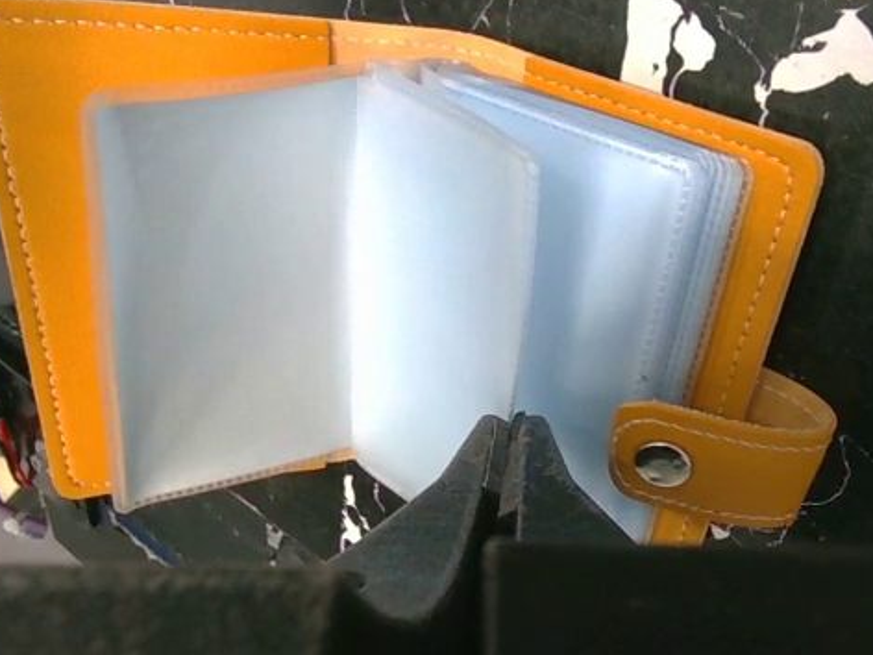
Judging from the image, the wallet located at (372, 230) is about 13.7 centimetres long.
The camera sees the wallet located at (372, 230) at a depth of 15.6 centimetres.
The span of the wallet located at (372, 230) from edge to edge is 9.6 centimetres.
